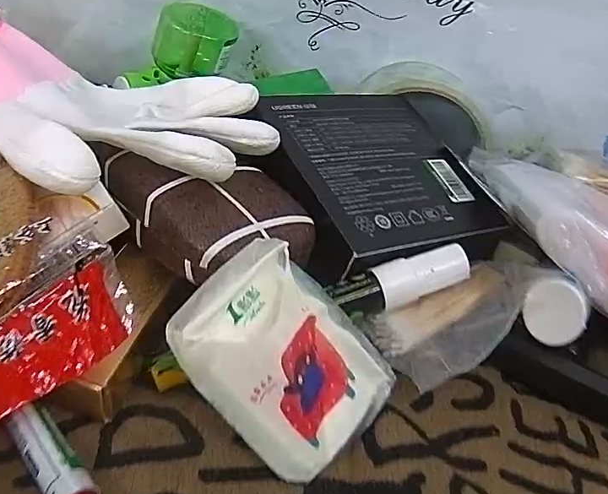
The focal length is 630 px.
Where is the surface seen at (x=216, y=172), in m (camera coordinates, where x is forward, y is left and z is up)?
(0.243, 0.033, 0.029)

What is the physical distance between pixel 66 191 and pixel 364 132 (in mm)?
146

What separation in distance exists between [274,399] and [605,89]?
0.305 meters

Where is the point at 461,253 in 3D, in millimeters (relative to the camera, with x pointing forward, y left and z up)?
(259, -66, -1)

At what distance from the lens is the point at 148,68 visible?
1.174ft

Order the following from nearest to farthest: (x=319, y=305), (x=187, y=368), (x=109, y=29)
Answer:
(x=187, y=368)
(x=319, y=305)
(x=109, y=29)

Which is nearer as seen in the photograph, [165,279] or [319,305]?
[319,305]

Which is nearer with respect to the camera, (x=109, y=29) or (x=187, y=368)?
(x=187, y=368)

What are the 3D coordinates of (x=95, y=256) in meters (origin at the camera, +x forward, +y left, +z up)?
(0.219, 0.075, -0.002)

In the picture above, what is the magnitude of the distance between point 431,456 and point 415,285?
0.068 m

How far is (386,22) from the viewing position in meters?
0.364

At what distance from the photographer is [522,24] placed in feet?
1.157

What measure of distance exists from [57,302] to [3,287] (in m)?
0.023

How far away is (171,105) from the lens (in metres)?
0.287

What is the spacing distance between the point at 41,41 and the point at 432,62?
25.2 centimetres

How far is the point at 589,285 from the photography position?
9.57 inches

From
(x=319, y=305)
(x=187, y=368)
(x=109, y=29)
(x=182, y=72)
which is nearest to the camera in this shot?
(x=187, y=368)

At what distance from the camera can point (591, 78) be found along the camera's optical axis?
0.363 metres

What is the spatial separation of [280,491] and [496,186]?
0.600 ft

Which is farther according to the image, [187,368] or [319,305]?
[319,305]

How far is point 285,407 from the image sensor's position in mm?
206

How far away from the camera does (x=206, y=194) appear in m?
0.246

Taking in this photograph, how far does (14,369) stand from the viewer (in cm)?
19.9
